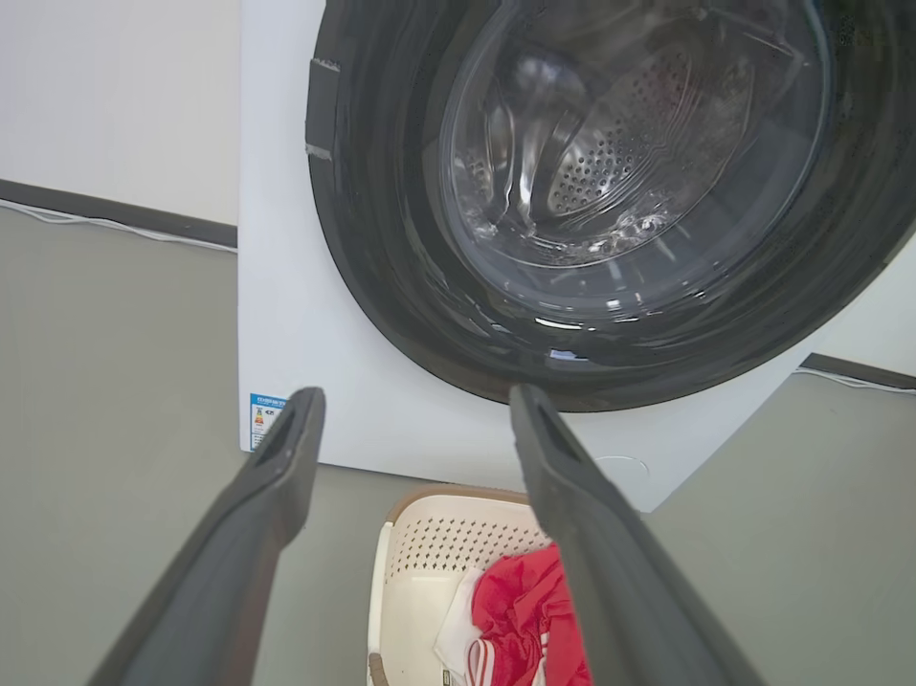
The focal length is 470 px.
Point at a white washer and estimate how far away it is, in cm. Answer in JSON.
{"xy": [402, 65], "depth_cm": 31.5}
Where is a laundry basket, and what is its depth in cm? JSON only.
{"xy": [458, 527], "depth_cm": 52.0}
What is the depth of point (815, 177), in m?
0.354
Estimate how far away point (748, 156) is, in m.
0.381
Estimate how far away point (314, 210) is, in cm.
39.6
